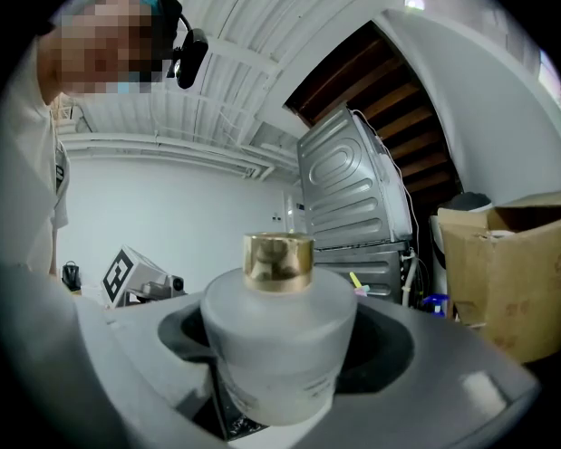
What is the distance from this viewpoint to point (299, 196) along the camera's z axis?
2.954 m

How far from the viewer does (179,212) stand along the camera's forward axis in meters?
1.631

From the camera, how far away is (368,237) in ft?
1.756

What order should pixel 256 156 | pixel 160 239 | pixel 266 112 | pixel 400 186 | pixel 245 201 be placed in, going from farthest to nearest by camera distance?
pixel 245 201
pixel 256 156
pixel 160 239
pixel 266 112
pixel 400 186

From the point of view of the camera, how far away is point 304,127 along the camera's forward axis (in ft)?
4.981

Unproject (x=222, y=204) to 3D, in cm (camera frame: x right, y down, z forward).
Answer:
(-89.9, -31.5, 201.2)

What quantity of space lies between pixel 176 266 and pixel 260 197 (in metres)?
1.716

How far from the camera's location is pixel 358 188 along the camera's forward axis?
58.8 centimetres

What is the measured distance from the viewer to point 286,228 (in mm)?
2621

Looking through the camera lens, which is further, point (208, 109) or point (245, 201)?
point (245, 201)

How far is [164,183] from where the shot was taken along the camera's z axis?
1.561 metres

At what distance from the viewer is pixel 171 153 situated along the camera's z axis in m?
1.557

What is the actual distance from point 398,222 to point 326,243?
370 mm

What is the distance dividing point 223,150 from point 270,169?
0.826 m

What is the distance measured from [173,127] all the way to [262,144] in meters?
1.336

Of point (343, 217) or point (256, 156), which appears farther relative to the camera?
point (256, 156)

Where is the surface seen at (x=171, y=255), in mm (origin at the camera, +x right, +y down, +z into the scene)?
(-1393, 403, 1463)

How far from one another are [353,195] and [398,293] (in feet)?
1.552

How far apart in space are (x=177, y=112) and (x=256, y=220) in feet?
6.481

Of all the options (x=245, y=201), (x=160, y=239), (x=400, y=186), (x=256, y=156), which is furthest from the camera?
(x=245, y=201)

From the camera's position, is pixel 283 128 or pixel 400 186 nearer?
pixel 400 186

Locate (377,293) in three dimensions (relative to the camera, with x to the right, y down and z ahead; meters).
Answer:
(0.407, 0.293, 0.468)

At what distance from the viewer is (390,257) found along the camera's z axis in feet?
1.478
